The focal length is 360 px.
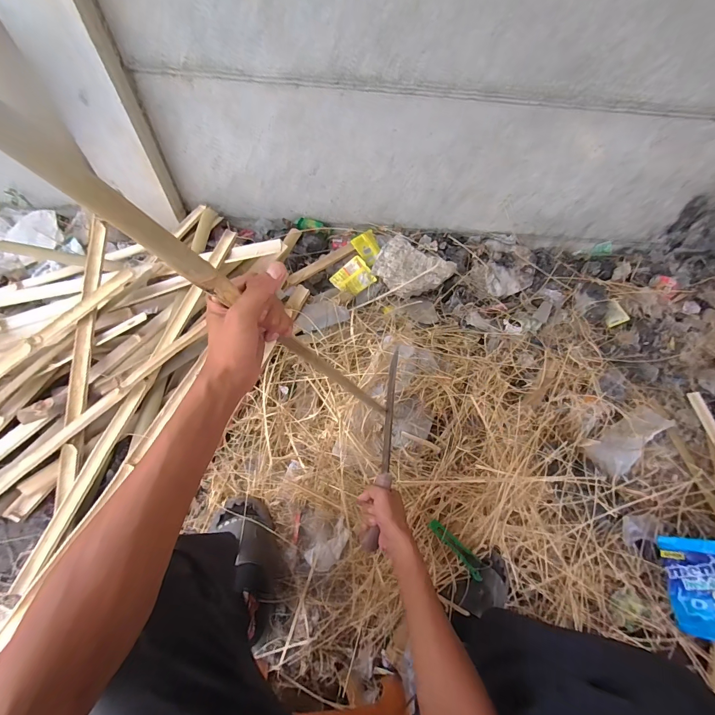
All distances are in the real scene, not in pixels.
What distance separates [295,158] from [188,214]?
38.9 centimetres

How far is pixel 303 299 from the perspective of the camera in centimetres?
103.8

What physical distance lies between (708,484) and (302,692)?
3.365ft

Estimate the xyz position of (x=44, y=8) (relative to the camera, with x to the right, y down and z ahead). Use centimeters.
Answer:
(-60.2, -66.9, 72.5)

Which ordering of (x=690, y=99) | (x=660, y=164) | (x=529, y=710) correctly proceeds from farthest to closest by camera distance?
(x=660, y=164), (x=690, y=99), (x=529, y=710)

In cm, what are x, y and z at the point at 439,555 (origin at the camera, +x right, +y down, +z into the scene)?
(16.8, 40.8, 70.5)

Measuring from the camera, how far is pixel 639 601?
2.384 ft

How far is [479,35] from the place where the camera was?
77.8cm

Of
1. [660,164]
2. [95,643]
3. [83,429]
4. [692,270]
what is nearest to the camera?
[95,643]

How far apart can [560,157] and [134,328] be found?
118.8 cm

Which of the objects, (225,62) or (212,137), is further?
(212,137)

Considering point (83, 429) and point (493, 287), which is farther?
point (493, 287)

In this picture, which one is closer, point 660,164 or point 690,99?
point 690,99

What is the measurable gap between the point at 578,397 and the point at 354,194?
2.802 ft

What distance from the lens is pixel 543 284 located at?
1177 mm

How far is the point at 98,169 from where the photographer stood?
97.1 centimetres

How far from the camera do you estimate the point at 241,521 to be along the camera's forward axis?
0.733 meters

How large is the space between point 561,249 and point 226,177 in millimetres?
1102

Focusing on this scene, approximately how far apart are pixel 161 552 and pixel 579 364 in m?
1.030

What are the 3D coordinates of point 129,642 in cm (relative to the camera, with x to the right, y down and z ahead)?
(-18.2, 22.9, 27.6)

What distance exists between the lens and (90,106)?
855mm

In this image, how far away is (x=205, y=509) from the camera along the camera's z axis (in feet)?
2.552

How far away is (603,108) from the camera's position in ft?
2.862
